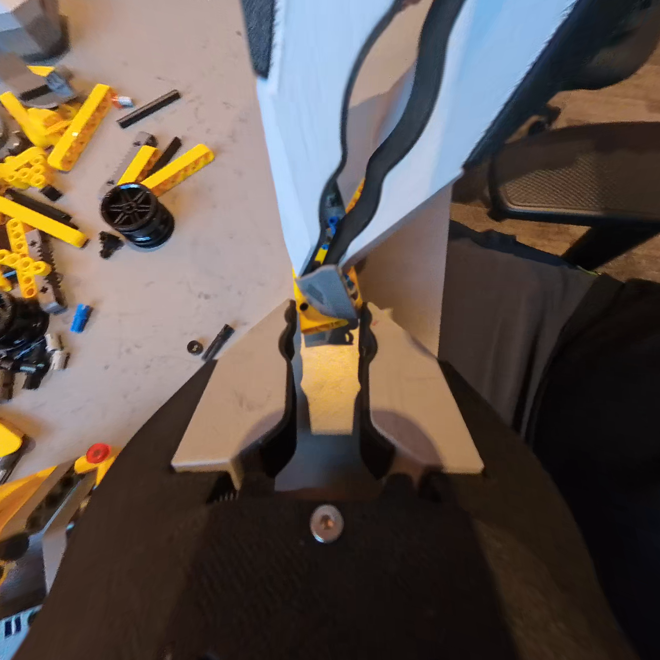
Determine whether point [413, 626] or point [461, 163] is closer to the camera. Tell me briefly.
In the depth comparison of point [413, 626] and point [461, 163], the closer one is point [413, 626].
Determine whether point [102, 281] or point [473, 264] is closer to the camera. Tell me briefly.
In the depth comparison of point [102, 281] and point [473, 264], the closer one is point [102, 281].
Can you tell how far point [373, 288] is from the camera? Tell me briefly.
The camera sees point [373, 288] at a depth of 161mm.
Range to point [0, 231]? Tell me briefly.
Point [0, 231] has a depth from the camera of 167mm.
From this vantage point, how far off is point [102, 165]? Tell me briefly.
From the viewpoint of this photo, point [102, 165] is 185mm away.
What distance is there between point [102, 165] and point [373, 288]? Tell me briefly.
Point [373, 288] lies at a distance from point [102, 165] of about 198mm.
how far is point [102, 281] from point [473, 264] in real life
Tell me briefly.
Point [102, 281] lies at a distance from point [473, 264] of about 287mm.
